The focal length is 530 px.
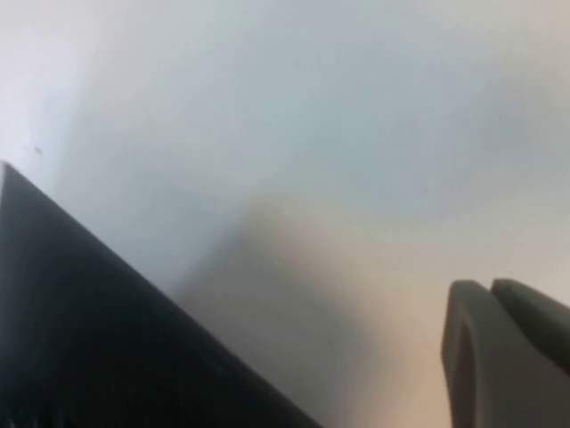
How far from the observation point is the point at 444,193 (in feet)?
0.535

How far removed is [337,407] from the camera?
177 millimetres

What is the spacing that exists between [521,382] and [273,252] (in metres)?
0.116

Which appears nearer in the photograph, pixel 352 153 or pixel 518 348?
pixel 518 348

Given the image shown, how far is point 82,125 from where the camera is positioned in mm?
224

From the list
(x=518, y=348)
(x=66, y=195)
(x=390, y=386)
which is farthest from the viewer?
(x=66, y=195)

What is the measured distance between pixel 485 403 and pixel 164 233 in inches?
6.06

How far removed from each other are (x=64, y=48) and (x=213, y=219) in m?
0.104

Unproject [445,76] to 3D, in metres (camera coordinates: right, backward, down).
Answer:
(0.051, -0.164, -0.044)

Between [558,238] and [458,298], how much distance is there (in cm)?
6.1

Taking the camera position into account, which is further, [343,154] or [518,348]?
[343,154]

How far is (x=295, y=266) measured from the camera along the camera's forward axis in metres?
0.183

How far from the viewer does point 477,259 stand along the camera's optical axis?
159 millimetres

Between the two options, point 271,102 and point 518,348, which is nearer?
point 518,348

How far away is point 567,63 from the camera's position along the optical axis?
15.0cm

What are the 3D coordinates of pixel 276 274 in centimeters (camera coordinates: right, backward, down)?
(0.0, -18.6, 1.9)

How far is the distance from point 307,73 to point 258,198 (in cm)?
4.6

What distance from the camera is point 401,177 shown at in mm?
169

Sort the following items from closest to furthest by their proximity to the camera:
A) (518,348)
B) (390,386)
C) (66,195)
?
(518,348)
(390,386)
(66,195)

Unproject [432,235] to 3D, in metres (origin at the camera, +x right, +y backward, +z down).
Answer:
(0.047, -0.164, 0.005)

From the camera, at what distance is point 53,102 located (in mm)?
231

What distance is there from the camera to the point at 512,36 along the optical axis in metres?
0.156

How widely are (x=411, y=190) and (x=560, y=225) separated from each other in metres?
0.042
